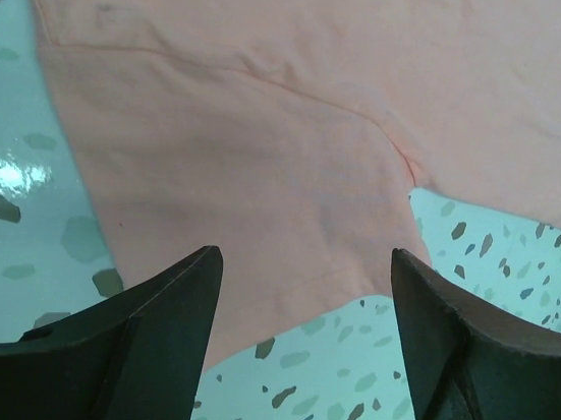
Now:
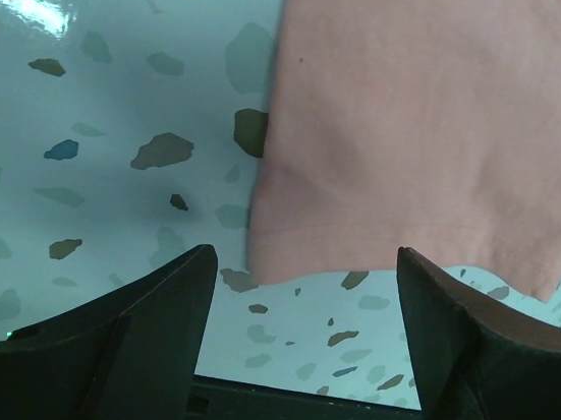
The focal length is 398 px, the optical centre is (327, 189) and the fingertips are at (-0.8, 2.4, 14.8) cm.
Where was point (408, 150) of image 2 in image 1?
[249, 241]
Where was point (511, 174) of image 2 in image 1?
[348, 220]
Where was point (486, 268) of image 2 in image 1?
[375, 294]
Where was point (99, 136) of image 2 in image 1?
out of view
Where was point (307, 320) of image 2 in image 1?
[243, 396]
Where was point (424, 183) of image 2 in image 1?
[277, 258]
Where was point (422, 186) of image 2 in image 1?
[276, 260]
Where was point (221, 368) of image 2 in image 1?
out of view
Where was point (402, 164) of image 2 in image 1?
[250, 252]
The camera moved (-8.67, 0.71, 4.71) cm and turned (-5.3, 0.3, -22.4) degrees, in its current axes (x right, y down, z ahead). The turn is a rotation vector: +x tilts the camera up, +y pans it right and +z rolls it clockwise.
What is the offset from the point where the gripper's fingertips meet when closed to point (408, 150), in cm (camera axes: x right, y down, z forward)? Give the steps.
Match in image 1: (249, 241)
Lens distortion: small
Without the rotation = (249, 241) rotated by (5.3, -0.3, 22.4) degrees = (240, 171)
Disparity in x = 240 − 408 = -168 px
Pixels from centre = 240 − 327 = -87 px
Depth = (focal length × move right − pixels from centre × move ahead) / disparity = (398 × (-8.67) − (-87) × 4.71) / (-168) = (-3450.66 − (-409.77)) / (-168) = -3040.89 / (-168) = 18.1 cm
Right of the camera = (x − centre x) × depth / focal length = (408 − 327) × 18.1 / 398 = 3.7 cm
Down from the camera = (y − centre y) × depth / focal length = (150 − 189) × 18.1 / 398 = -1.8 cm
Offset = (right, down, depth) − fingertips = (3.7, -1.8, 18.1) − (-0.8, 2.4, 14.8) = (4.5, -4.2, 3.3) cm
Between the fingers? no
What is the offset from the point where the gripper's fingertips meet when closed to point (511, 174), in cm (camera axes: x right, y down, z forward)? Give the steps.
Match in image 1: (348, 220)
Lens distortion: small
Without the rotation = (348, 220) rotated by (5.3, -0.3, 22.4) degrees = (340, 189)
Disparity in x = 340 − 511 = -171 px
Pixels from centre = 340 − 327 = 13 px
Depth = (focal length × move right − pixels from centre × move ahead) / disparity = (398 × (-8.67) − 13 × 4.71) / (-171) = (-3450.66 − 61.23) / (-171) = -3511.89 / (-171) = 20.5 cm
Right of the camera = (x − centre x) × depth / focal length = (511 − 327) × 20.5 / 398 = 9.5 cm
Down from the camera = (y − centre y) × depth / focal length = (174 − 189) × 20.5 / 398 = -0.8 cm
Offset = (right, down, depth) − fingertips = (9.5, -0.8, 20.5) − (-0.8, 2.4, 14.8) = (10.3, -3.2, 5.7) cm
Between the fingers? no
